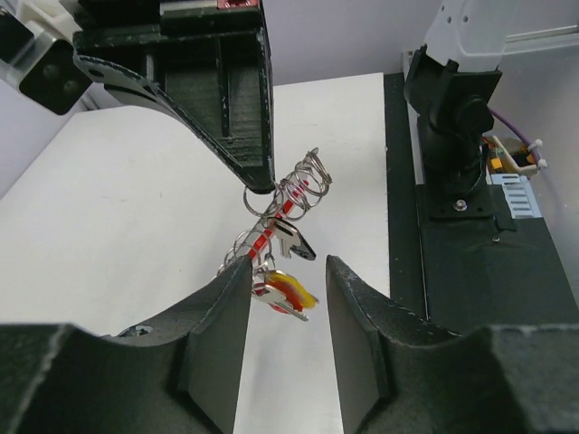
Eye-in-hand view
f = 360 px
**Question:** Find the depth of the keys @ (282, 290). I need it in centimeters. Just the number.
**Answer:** 21.0

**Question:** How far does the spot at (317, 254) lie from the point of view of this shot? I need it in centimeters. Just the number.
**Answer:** 42.1

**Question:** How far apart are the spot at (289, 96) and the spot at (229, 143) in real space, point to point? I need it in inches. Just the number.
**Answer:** 19.9

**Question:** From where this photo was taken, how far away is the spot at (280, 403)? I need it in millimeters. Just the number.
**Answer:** 327

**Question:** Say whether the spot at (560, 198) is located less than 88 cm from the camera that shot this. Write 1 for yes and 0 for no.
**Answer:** 1

